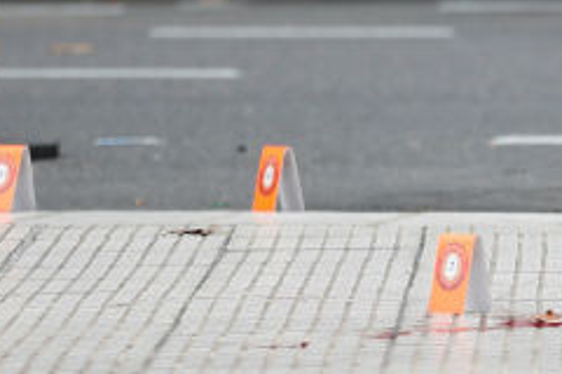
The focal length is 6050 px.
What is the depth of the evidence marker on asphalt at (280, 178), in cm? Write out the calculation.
Endpoints: (277, 144), (277, 212)
Physical size ≈ 15.3 cm
Apparent size = 212 - 144 = 68 px
Distance from the camera = focal length * physical size / apparent size = 6050 * 15.3 / 68 = 1361.2 cm
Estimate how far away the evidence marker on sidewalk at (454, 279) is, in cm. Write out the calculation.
Endpoints: (457, 232), (457, 316)
Physical size ≈ 15.4 cm
Apparent size = 316 - 232 = 84 px
Distance from the camera = focal length * physical size / apparent size = 6050 * 15.4 / 84 = 1109.2 cm
